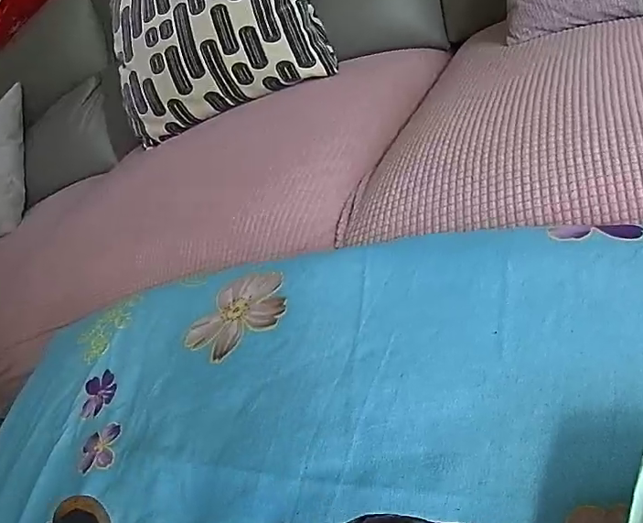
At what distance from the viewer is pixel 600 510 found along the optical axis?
7.19 inches

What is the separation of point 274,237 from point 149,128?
20.27 inches

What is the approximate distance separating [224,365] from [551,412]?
21.8 cm

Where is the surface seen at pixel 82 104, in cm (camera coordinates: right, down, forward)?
(-57.7, -40.7, 124.4)

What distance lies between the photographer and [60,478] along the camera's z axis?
1.204 ft

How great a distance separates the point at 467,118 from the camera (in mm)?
497

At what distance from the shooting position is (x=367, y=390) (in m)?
0.289

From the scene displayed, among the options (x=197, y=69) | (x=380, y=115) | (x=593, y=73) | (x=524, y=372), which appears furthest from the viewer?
(x=197, y=69)

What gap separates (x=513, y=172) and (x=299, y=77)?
494 millimetres

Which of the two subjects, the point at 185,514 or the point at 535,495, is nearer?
the point at 535,495

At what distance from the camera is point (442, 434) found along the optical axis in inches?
9.72

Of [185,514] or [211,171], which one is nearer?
[185,514]

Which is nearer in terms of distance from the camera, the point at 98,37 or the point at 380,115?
the point at 380,115

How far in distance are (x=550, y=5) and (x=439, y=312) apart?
0.473m

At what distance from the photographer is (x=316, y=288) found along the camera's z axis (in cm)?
37.8

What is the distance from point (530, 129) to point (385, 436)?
11.48 inches

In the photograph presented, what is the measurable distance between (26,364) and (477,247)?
717mm

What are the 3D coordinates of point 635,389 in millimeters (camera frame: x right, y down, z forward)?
(138, 51, 215)

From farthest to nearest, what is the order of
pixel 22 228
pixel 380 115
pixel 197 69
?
1. pixel 22 228
2. pixel 197 69
3. pixel 380 115

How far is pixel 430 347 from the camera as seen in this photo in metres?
0.291

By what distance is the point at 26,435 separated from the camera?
17.31 inches

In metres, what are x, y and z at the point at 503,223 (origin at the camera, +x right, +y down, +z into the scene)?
(0.126, -0.030, 0.383)

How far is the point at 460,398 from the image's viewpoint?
0.843ft
